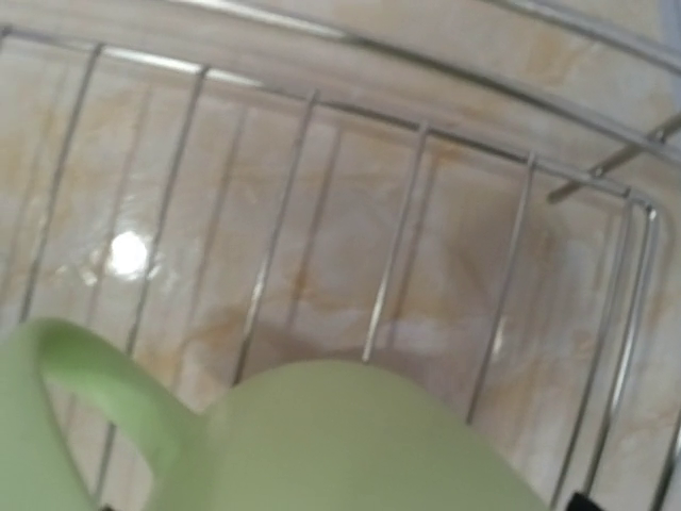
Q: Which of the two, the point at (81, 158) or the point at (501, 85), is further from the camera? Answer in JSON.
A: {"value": "point at (81, 158)"}
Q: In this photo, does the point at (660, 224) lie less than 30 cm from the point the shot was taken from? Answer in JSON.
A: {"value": true}
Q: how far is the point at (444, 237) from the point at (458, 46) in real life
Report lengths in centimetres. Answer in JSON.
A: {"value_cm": 6.1}
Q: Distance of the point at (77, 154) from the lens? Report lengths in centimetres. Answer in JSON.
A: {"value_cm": 15.6}
